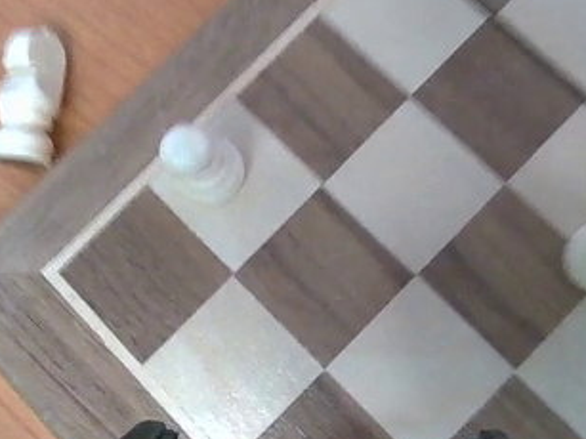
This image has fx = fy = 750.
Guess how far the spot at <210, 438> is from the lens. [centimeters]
17.2

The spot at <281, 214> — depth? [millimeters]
177

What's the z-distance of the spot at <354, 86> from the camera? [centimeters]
18.0

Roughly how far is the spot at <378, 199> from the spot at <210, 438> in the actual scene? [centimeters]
6.7

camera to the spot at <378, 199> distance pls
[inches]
6.9

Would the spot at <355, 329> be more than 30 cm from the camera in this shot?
No

